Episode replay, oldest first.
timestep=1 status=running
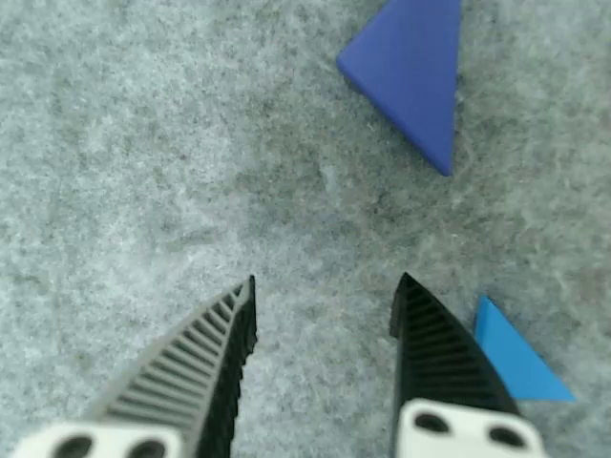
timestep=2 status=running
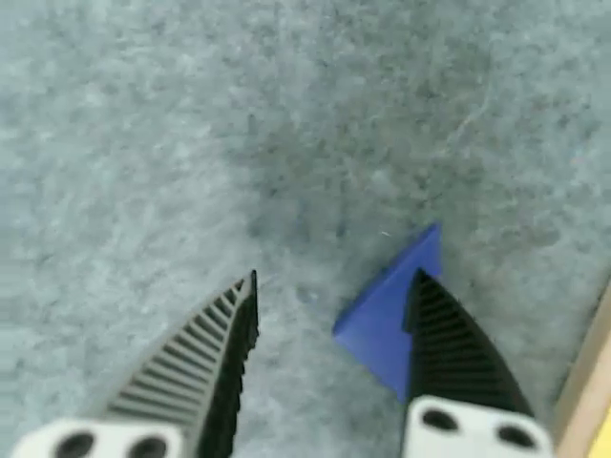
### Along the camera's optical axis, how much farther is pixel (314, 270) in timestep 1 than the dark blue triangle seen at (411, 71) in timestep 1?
Approximately 2.1 cm.

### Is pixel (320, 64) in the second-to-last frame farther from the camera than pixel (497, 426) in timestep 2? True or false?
True.

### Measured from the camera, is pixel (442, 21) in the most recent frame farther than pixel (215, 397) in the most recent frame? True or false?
True.

